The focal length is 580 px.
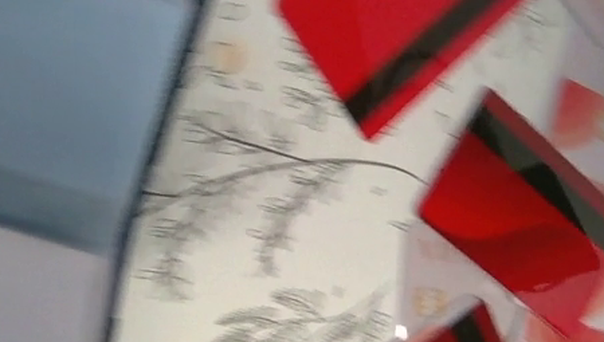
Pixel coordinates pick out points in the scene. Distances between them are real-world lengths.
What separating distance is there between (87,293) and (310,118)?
0.08m

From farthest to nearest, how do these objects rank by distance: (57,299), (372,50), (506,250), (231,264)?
(506,250) → (372,50) → (231,264) → (57,299)

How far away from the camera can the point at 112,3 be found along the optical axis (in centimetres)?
15.1

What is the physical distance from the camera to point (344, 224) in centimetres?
18.2

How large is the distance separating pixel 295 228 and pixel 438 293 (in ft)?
0.19

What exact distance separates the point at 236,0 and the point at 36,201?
78 mm

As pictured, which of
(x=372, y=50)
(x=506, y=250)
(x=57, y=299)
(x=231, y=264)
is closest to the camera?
(x=57, y=299)

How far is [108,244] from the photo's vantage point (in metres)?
0.15

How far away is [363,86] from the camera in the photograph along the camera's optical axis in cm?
18.5

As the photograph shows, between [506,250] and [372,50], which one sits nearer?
[372,50]

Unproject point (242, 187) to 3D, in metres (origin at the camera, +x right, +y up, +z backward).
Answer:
(-0.018, -0.005, -0.167)

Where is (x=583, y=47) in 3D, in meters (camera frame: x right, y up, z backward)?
(0.105, 0.046, -0.227)

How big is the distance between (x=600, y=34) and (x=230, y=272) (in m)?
0.17

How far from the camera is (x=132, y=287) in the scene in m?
0.15

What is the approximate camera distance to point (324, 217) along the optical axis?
0.18 m

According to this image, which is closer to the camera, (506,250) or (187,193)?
(187,193)

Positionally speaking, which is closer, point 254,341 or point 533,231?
point 254,341

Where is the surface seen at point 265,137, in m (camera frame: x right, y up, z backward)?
(-0.011, 0.010, -0.170)

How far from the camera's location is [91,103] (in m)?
0.15

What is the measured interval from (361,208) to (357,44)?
0.168ft

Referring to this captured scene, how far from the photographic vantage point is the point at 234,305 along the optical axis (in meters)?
0.17

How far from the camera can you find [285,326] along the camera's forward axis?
0.567 feet

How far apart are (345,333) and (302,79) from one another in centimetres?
7.9
